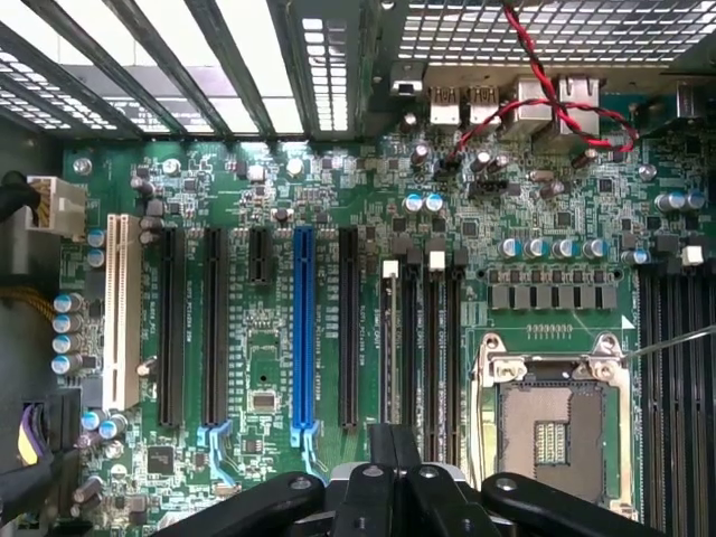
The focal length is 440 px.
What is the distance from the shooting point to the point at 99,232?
199 millimetres

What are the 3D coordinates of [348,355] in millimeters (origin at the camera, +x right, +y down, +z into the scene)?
(-4, 37, 198)

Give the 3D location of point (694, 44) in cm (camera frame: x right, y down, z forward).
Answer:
(12.6, -8.6, 16.4)

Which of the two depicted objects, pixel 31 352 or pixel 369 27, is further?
pixel 31 352

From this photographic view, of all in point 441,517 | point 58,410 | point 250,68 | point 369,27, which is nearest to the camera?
point 441,517

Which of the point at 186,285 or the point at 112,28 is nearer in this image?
the point at 112,28

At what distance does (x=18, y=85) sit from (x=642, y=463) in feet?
1.003

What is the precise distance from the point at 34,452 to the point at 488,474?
0.189 m

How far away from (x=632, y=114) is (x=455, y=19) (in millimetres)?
118

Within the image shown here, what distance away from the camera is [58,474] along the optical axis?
157mm

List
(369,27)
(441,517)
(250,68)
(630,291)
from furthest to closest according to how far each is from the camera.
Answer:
(630,291)
(250,68)
(369,27)
(441,517)

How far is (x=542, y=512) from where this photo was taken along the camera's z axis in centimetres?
8.4

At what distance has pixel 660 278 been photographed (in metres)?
0.209

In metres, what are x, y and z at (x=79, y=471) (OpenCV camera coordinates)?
(-0.128, 0.092, 0.202)

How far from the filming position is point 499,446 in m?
0.206

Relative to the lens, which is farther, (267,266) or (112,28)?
(267,266)

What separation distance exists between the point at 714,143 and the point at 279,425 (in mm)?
252

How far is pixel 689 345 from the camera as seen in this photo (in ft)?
0.683

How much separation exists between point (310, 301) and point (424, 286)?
5.4cm

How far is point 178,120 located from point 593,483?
0.826ft

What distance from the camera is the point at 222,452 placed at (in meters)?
0.200

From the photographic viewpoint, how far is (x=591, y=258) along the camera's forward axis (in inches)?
8.32

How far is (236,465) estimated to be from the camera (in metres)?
0.204
